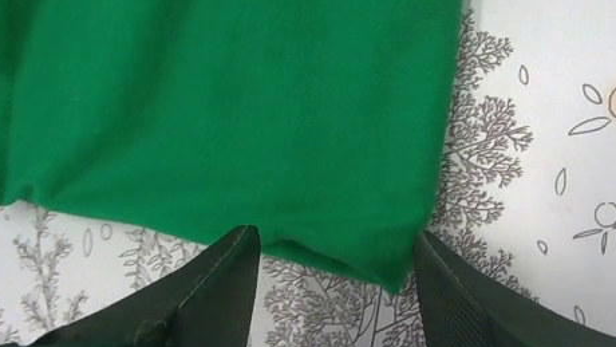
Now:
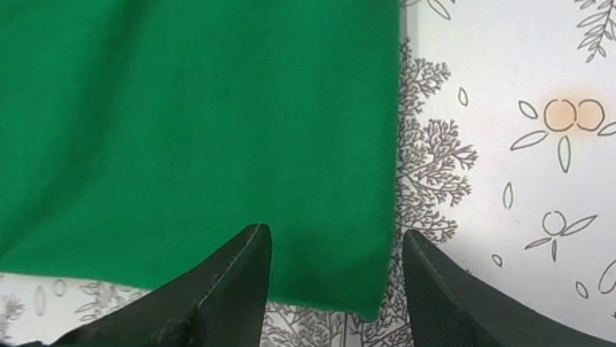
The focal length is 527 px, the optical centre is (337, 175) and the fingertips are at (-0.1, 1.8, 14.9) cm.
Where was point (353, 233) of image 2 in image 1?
[393, 205]
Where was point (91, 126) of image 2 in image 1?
[146, 77]
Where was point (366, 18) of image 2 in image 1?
out of view
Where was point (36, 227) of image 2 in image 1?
[88, 171]
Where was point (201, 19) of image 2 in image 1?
out of view
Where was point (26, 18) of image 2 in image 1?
out of view
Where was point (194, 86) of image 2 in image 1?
[249, 43]
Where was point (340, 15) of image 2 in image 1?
out of view
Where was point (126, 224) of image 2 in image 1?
[173, 176]
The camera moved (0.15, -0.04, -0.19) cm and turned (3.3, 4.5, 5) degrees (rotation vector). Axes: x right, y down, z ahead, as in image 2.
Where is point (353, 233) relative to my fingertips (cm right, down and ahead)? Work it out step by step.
In image 1: (393, 205)
Lens distortion: small
Without the rotation = (393, 205) rotated by (-3.3, -4.5, -5) degrees = (355, 232)
Shift in x = 355 - 353 = 2 px, too small to triangulate
Estimated depth ≈ 16.7 cm
Right of the camera = (x - centre x) * depth / focal length = (353 - 337) * 16.7 / 527 = 0.5 cm
Down from the camera = (y - centre y) * depth / focal length = (233 - 175) * 16.7 / 527 = 1.8 cm
Offset = (right, down, depth) - fingertips = (0.5, 1.8, 16.7) - (-0.1, 1.8, 14.9) = (0.6, 0.0, 1.8) cm
Is that point where the fingertips would close? maybe
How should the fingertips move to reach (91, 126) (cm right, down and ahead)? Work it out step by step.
In image 1: (146, 77)
Lens distortion: small
Without the rotation = (146, 77) rotated by (-3.3, -4.5, -5) degrees = (93, 125)
Shift in x = 93 - 91 = 2 px, too small to triangulate
Estimated depth ≈ 18.4 cm
Right of the camera = (x - centre x) * depth / focal length = (91 - 337) * 18.4 / 527 = -8.6 cm
Down from the camera = (y - centre y) * depth / focal length = (126 - 175) * 18.4 / 527 = -1.7 cm
Offset = (right, down, depth) - fingertips = (-8.6, -1.7, 18.4) - (-0.1, 1.8, 14.9) = (-8.5, -3.5, 3.5) cm
Is that point where the fingertips would close? no
